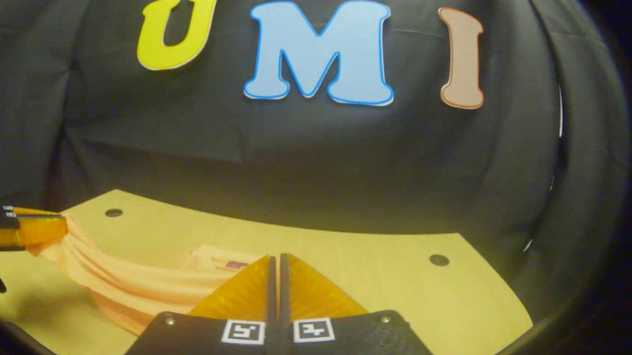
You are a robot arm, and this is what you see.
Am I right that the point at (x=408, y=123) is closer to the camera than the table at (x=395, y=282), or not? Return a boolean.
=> False
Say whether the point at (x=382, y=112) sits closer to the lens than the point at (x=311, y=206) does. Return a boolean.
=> True
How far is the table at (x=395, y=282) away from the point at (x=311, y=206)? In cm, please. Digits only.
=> 29.3
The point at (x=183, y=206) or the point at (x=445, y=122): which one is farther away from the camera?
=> point at (x=183, y=206)
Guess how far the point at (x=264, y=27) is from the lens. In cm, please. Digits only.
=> 45.4
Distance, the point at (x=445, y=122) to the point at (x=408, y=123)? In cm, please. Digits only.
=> 10.4
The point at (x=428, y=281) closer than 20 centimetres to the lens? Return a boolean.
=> False
